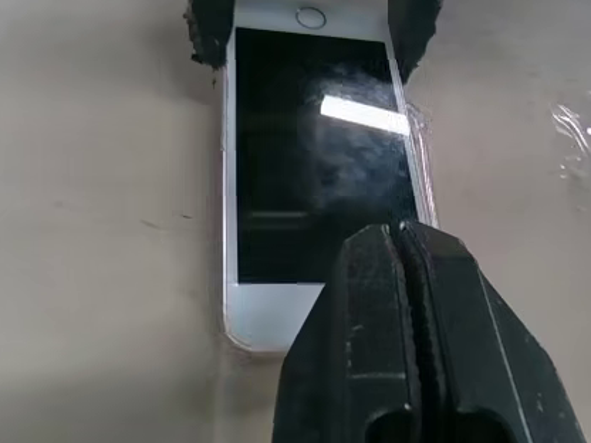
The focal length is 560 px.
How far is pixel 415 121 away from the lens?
177 millimetres

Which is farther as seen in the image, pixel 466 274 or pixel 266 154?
pixel 266 154

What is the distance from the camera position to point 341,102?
17.2 cm

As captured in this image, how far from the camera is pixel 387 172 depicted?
0.526 feet

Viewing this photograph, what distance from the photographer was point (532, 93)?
0.19m

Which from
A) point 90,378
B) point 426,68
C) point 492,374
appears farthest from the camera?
point 426,68

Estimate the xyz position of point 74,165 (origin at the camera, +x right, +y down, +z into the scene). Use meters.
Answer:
(-0.062, -0.016, 0.162)

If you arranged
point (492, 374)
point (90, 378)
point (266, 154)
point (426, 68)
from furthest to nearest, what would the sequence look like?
point (426, 68)
point (266, 154)
point (90, 378)
point (492, 374)

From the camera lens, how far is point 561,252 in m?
0.15

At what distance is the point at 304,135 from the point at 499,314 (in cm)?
10.6

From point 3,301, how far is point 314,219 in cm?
7.8

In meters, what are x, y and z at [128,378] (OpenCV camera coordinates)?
(-0.037, 0.035, 0.129)

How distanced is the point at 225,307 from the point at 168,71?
8.6cm

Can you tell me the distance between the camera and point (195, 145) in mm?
168

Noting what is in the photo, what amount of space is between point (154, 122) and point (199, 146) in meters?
0.02

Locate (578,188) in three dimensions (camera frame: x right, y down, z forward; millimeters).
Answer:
(87, -10, 166)

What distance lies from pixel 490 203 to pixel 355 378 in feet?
0.38

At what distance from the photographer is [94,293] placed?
0.460 feet

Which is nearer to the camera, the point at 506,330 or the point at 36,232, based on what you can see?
the point at 506,330

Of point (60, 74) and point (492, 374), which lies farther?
point (60, 74)

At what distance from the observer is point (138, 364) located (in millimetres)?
131

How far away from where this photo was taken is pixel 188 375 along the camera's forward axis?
0.425 ft

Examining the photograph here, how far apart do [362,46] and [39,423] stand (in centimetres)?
14.3
